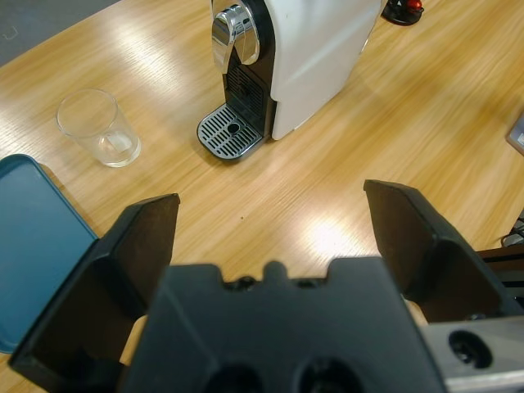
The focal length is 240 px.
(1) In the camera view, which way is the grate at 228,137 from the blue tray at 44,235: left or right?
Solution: Right
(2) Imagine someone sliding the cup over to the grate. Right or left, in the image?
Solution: Right
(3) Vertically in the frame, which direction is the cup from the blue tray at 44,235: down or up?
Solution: Up
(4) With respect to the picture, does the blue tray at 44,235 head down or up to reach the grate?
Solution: Up
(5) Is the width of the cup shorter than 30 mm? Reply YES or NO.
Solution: NO
